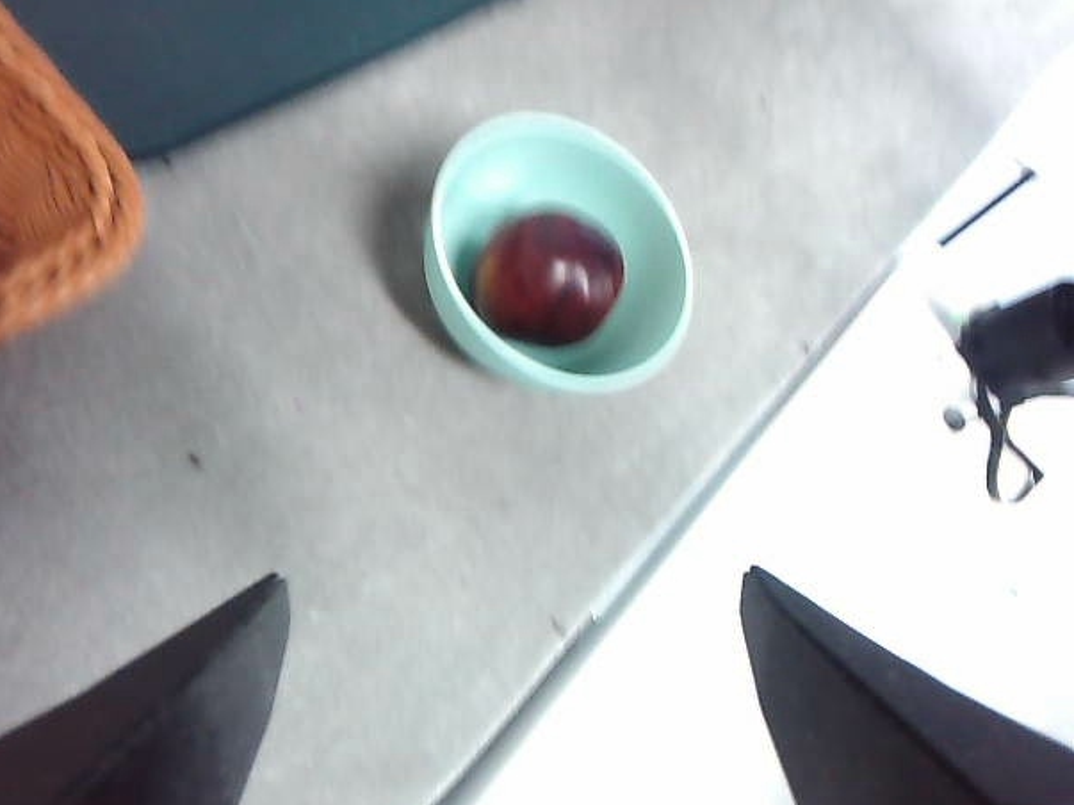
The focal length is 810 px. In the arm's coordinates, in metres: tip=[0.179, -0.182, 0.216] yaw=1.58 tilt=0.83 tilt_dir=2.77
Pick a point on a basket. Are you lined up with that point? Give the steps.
Basket: at (38, 187)
Going straight down, the gripper lands at: (315, 680)
Error right in the image ≈ -0.110 m
Error up in the image ≈ 0.145 m
Image right, in the arm's axes = (cos(yaw), sin(yaw)) = (cos(1.58), sin(1.58)) = (-0.009, 1.000)
Image up, in the arm's axes = (-sin(yaw), cos(yaw)) = (-1.000, -0.009)
Move = error right × image right + error up × image up = -0.110 × (-0.009, 1.000) + 0.145 × (-1.000, -0.009) = (-0.144, -0.111) m
Goal = tip + move = (0.179, -0.182) + (-0.144, -0.111) = (0.035, -0.293) m
Distance to move = √((-0.144)² + (-0.111)²) = 0.182 m
Lined up (within 0.02 m)? 0.182 ≥ 0.02, so no
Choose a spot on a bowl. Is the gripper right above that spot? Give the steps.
Bowl: at (522, 164)
Going straight down, the gripper lands at: (315, 680)
Error right in the image ≈ 0.064 m
Error up in the image ≈ 0.216 m
Image right, in the arm's axes = (cos(yaw), sin(yaw)) = (cos(1.58), sin(1.58)) = (-0.009, 1.000)
Image up, in the arm's axes = (-sin(yaw), cos(yaw)) = (-1.000, -0.009)
Move = error right × image right + error up × image up = 0.064 × (-0.009, 1.000) + 0.216 × (-1.000, -0.009) = (-0.217, 0.062) m
Goal = tip + move = (0.179, -0.182) + (-0.217, 0.062) = (-0.038, -0.120) m
Distance to move = √((-0.217)² + 0.062²) = 0.226 m
Lined up (within 0.02 m)? 0.226 ≥ 0.02, so no
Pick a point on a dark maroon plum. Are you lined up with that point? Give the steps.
Dark maroon plum: at (549, 271)
Going straight down, the gripper lands at: (315, 680)
Error right in the image ≈ 0.066 m
Error up in the image ≈ 0.148 m
Image right, in the arm's axes = (cos(yaw), sin(yaw)) = (cos(1.58), sin(1.58)) = (-0.009, 1.000)
Image up, in the arm's axes = (-sin(yaw), cos(yaw)) = (-1.000, -0.009)
Move = error right × image right + error up × image up = 0.066 × (-0.009, 1.000) + 0.148 × (-1.000, -0.009) = (-0.149, 0.065) m
Goal = tip + move = (0.179, -0.182) + (-0.149, 0.065) = (0.030, -0.117) m
Distance to move = √((-0.149)² + 0.065²) = 0.163 m
Lined up (within 0.02 m)? 0.163 ≥ 0.02, so no
